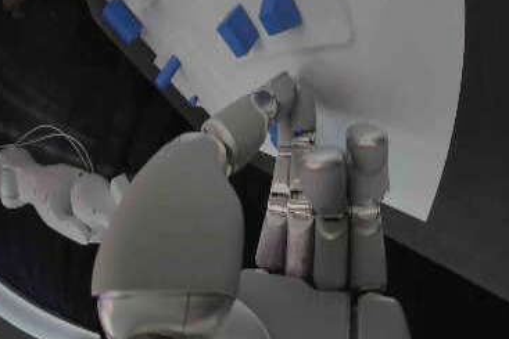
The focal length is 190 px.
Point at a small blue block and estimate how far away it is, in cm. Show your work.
Position in the image: (239, 31)
Edge pixels: (228, 16), (250, 48)
Span in pixels = √((250 − 228)² + (48 − 16)²) = 39 px
Actual span ≈ 2.0 cm
Distance from the camera = focal length × actual span ÷ span in pixels = 190 × 2.0 ÷ 39 = 9.7 cm
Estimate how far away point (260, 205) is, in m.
0.524
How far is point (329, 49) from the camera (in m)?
0.093
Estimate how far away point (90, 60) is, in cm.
45.7
